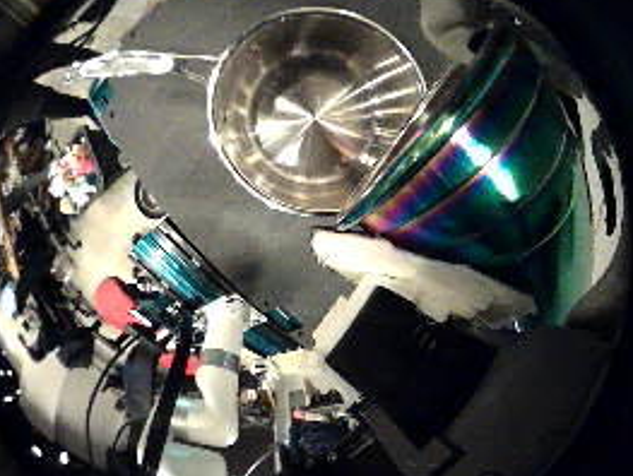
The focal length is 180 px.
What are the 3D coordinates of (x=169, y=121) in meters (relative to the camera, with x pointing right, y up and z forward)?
(-0.186, 0.157, 0.172)

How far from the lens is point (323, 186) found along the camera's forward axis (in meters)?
0.181

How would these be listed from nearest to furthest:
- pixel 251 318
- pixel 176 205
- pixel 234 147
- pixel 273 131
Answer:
1. pixel 234 147
2. pixel 273 131
3. pixel 176 205
4. pixel 251 318

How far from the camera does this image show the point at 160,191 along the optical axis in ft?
0.698

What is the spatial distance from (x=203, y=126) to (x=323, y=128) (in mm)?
149

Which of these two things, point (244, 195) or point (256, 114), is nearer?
point (256, 114)

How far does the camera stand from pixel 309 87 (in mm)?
172

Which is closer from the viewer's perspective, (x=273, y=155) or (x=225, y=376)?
(x=273, y=155)

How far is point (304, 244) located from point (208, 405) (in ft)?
1.164

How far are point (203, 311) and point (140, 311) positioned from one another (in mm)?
396

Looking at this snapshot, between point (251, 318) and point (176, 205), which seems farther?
point (251, 318)

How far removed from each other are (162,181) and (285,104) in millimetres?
198

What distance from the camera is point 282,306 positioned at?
1.097ft

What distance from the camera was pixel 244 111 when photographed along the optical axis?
0.498 feet

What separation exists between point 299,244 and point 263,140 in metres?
0.152

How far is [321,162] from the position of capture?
19.0 centimetres

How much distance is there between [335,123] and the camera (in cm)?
19.1

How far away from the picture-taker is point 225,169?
0.215m

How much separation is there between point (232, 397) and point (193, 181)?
0.401 m

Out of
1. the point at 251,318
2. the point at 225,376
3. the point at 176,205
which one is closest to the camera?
the point at 176,205

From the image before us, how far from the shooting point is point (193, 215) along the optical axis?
9.30 inches

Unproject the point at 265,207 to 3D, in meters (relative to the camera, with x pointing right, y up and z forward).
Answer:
(-0.068, 0.041, 0.245)

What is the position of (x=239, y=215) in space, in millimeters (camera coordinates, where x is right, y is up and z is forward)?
(-107, 33, 245)
